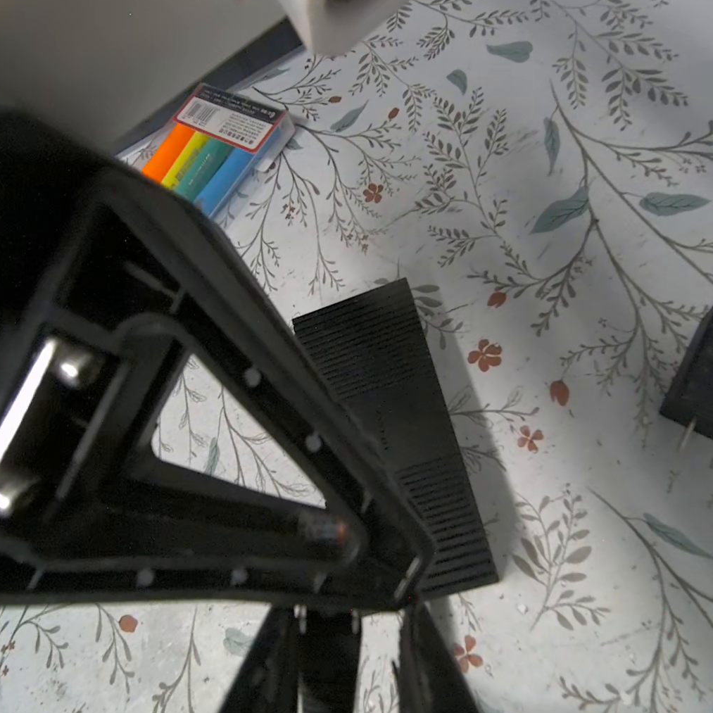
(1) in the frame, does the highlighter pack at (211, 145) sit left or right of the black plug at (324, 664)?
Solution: Left
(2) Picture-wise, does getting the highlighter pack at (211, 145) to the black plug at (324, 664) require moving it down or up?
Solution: Down
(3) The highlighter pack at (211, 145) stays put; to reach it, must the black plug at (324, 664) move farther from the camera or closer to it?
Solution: Farther
